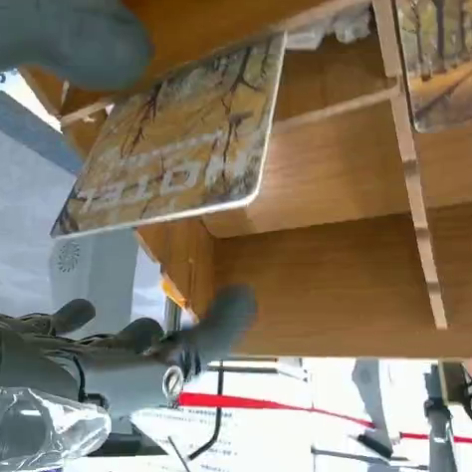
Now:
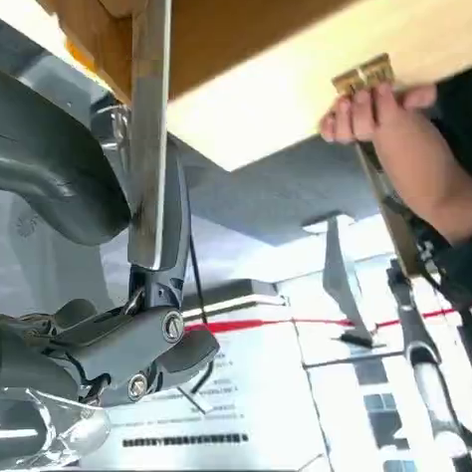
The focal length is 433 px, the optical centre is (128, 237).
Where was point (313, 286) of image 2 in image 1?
[341, 371]
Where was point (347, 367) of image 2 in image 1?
[359, 464]
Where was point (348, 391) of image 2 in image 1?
out of view
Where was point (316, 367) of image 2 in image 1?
[325, 455]
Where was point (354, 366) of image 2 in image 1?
[368, 466]
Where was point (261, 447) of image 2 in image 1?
out of view
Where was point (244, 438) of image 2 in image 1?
out of view
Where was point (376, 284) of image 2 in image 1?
[410, 386]
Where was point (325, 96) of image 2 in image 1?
hidden
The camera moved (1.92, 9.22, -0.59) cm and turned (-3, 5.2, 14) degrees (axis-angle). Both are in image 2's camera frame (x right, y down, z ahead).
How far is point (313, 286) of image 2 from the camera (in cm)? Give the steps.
In image 1: (341, 371)
Lens distortion: small
Without the rotation = (341, 371) rotated by (3, -5.2, -14) degrees = (314, 294)
Parallax in y = 294 - 286 = 8 px, too small to triangulate
Estimated depth ≈ 546.0 cm
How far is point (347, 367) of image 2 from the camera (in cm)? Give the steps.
In image 1: (359, 464)
Lens distortion: small
Without the rotation = (359, 464) rotated by (3, -5.2, -14) degrees = (348, 373)
Parallax in y = 373 - 367 = 6 px, too small to triangulate
Estimated depth ≈ 506.6 cm
